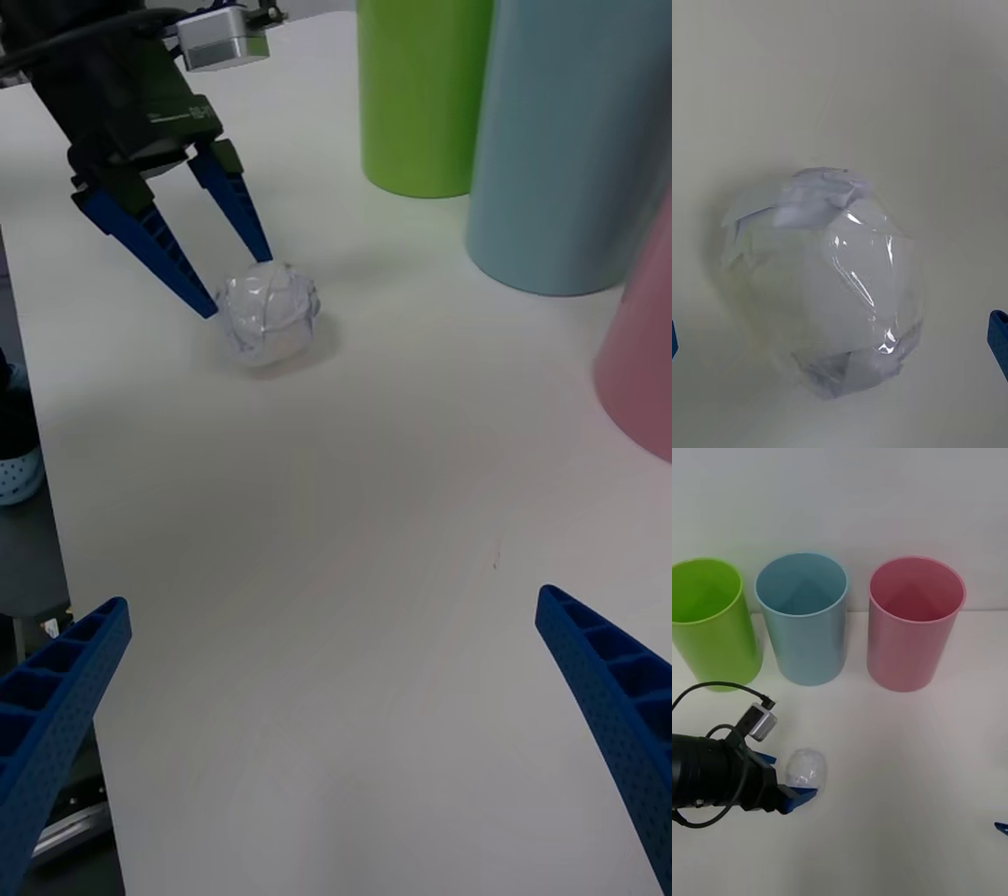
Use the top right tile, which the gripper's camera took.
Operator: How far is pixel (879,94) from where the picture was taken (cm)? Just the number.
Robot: 22.1
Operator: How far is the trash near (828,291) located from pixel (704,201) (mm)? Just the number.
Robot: 84
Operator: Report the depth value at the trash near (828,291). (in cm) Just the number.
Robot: 12.5
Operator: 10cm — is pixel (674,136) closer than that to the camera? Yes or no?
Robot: no
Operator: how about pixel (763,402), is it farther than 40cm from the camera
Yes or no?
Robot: no
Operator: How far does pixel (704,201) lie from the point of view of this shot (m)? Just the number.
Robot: 0.181
